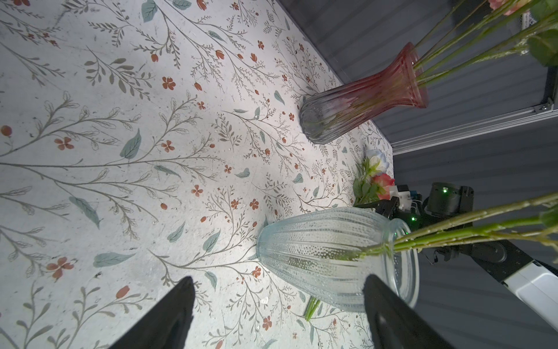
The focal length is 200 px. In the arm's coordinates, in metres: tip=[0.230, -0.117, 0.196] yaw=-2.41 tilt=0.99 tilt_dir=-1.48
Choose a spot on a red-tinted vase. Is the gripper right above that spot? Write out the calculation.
Red-tinted vase: pixel (343, 107)
Where the gripper would land: (168, 256)
Error right in the image ≈ 0.239 m
Error up in the image ≈ 0.235 m
Image right, in the arm's axes = (cos(yaw), sin(yaw)) = (cos(-2.41), sin(-2.41)) = (-0.744, -0.668)
Image up, in the arm's axes = (-sin(yaw), cos(yaw)) = (0.668, -0.744)
Move = error right × image right + error up × image up = 0.239 × (-0.744, -0.668) + 0.235 × (0.668, -0.744) = (-0.021, -0.334) m
Goal = tip + move = (0.230, -0.117) + (-0.021, -0.334) = (0.209, -0.451) m
Length of the move = √((-0.021)² + (-0.334)²) = 0.335 m
Lined up (within 0.02 m)? 0.335 ≥ 0.02, so no
